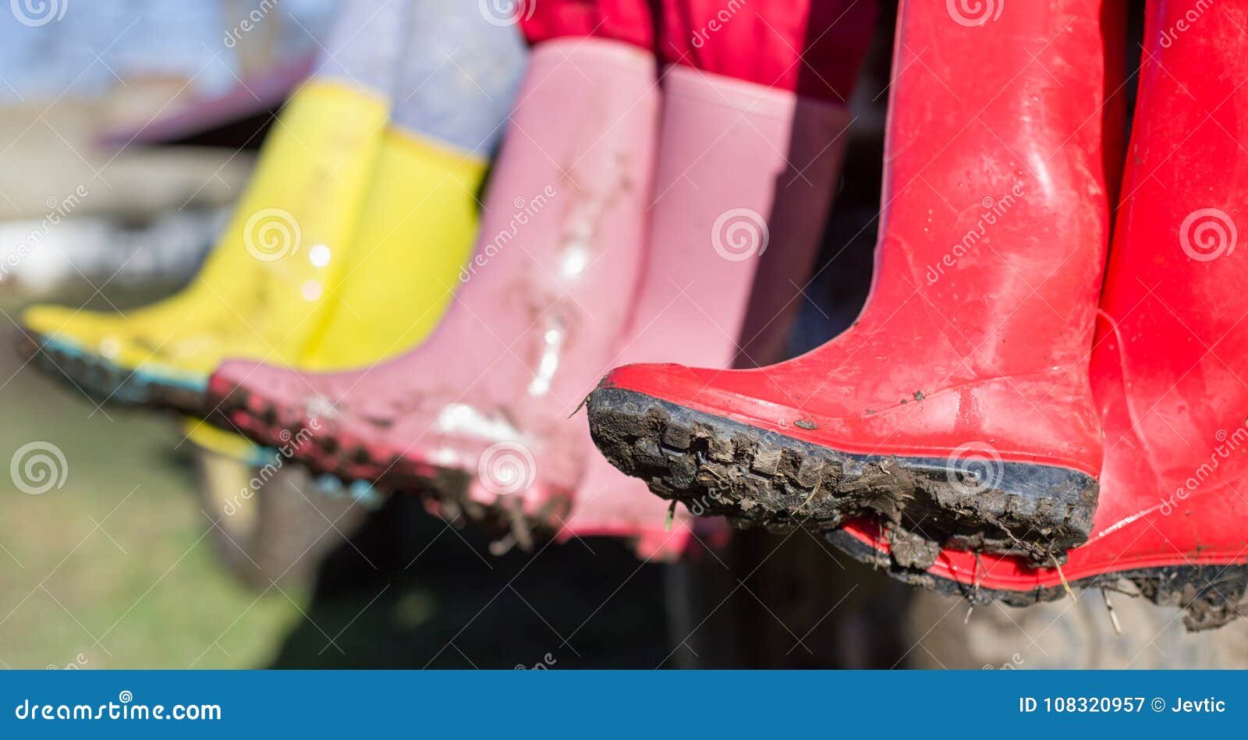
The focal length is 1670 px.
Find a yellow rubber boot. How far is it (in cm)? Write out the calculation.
Location: (242, 265)
Edge pixels: (105, 397), (387, 118)
Span in the image = sqrt((387 - 105)^2 + (397 - 118)^2) = 397 px
True span: about 22.5 cm
Distance from the camera = focal length * true span / span in the image = 1670 * 22.5 / 397 = 94.6 cm
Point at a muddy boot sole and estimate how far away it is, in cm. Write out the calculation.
Location: (838, 482)
Edge pixels: (590, 433), (1089, 527)
Span in the image = sqrt((1089 - 590)^2 + (527 - 433)^2) = 508 px
True span: about 19.7 cm
Distance from the camera = focal length * true span / span in the image = 1670 * 19.7 / 508 = 64.8 cm
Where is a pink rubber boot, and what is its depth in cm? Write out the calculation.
Location: (502, 307)
Edge pixels: (378, 483), (652, 56)
Span in the image = sqrt((652 - 378)^2 + (483 - 56)^2) = 507 px
True span: about 25.6 cm
Distance from the camera = focal length * true span / span in the image = 1670 * 25.6 / 507 = 84.3 cm
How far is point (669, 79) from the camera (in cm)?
83.3
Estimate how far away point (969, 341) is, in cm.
67.7
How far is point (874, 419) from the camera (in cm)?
65.7
